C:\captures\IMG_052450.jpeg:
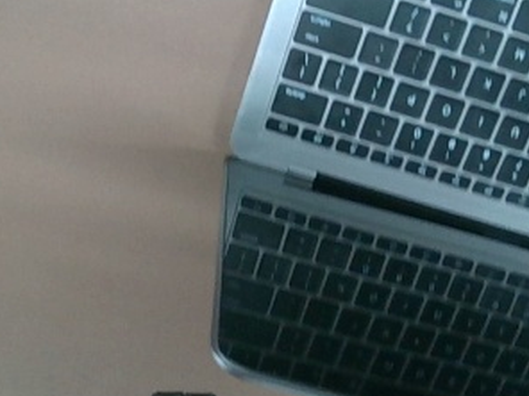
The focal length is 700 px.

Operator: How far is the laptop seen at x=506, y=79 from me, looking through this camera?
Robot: about 34.9 centimetres
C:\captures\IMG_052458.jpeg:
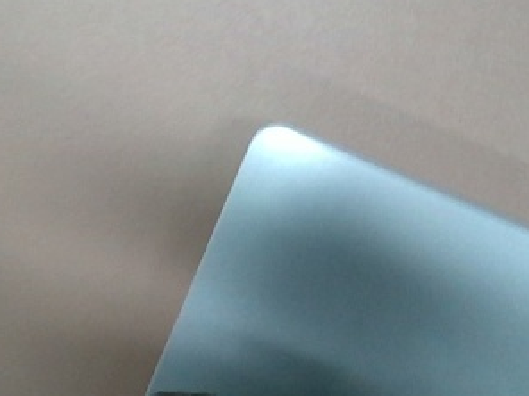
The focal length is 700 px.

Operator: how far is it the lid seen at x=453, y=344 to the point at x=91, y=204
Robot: about 15.1 centimetres
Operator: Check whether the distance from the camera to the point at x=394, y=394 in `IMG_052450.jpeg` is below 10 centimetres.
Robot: no
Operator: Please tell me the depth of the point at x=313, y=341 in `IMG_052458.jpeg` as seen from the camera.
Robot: about 27.3 centimetres
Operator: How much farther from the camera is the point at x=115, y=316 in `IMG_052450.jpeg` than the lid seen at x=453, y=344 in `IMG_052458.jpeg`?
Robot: 11.7 centimetres
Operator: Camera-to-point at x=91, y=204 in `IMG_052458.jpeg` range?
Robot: about 27.3 centimetres
